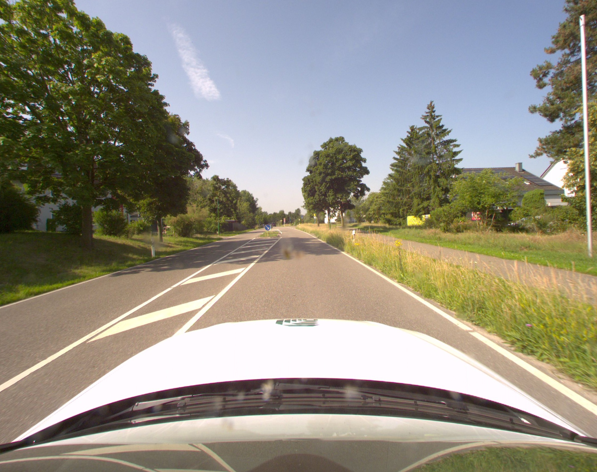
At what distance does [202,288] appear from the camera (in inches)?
250

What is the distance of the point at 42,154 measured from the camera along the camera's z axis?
8.30 meters

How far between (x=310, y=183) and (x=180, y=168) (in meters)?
14.1

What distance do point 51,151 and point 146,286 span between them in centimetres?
620

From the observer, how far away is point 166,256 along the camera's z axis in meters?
13.8

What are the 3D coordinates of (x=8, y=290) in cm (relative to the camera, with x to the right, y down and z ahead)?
(-770, 142, 679)

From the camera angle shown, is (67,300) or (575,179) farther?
(575,179)

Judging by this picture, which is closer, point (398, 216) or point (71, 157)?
point (71, 157)

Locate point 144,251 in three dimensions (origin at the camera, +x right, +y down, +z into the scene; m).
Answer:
(-8.96, 0.86, 14.86)

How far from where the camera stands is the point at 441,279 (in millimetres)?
5144

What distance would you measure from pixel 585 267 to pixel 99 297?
12245mm

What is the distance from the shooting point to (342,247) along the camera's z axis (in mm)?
13880

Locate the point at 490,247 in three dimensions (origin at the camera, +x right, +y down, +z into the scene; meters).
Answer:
(8.78, 0.50, 11.95)

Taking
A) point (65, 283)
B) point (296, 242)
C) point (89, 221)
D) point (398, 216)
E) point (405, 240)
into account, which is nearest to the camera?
point (65, 283)

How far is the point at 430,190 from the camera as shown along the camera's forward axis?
115 ft

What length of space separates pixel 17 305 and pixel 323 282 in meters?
6.88

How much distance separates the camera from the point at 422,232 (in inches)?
833

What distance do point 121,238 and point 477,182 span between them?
933 inches

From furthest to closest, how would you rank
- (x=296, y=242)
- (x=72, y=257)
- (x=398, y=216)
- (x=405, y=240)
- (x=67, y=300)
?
(x=398, y=216), (x=296, y=242), (x=405, y=240), (x=72, y=257), (x=67, y=300)

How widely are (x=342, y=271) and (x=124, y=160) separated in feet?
31.4

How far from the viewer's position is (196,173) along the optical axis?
19.0 metres

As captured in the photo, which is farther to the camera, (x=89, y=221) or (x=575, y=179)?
(x=89, y=221)

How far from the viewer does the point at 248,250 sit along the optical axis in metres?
15.0
